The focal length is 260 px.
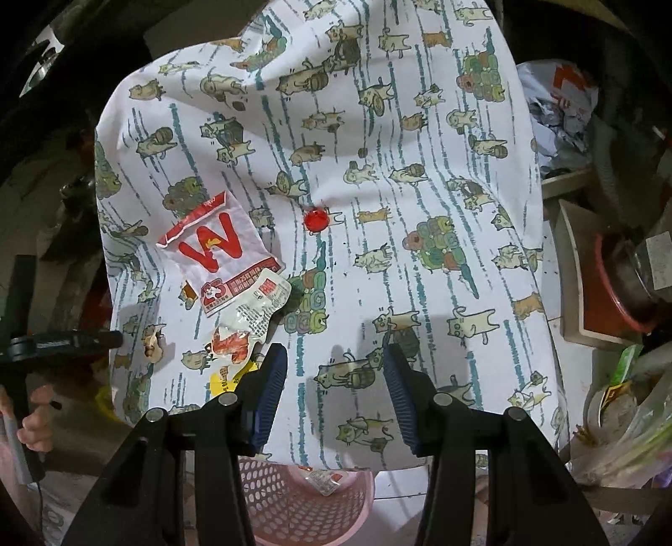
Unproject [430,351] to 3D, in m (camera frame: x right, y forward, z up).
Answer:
(0.083, 0.210, -0.060)

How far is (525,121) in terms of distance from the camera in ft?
0.686

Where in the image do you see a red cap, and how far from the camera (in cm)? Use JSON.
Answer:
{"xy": [316, 219], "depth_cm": 31.6}

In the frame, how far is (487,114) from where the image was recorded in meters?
0.239

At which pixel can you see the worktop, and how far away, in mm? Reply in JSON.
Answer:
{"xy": [420, 139], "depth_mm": 290}

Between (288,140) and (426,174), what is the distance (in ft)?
0.599

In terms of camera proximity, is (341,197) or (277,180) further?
(341,197)

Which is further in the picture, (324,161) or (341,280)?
(324,161)

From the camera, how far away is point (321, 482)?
0.413m

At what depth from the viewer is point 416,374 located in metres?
0.091

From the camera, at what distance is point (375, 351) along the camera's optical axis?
22.1 cm

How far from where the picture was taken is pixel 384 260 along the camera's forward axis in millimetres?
270

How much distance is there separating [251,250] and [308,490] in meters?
0.485

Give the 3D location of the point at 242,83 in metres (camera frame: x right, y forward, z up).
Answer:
(-0.082, 0.165, 0.174)

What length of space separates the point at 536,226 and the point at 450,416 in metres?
0.332

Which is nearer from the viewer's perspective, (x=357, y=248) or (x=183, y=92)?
(x=183, y=92)

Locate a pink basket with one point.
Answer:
(303, 504)

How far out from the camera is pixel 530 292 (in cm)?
21.0

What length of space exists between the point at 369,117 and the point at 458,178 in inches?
5.66

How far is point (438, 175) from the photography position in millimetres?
304
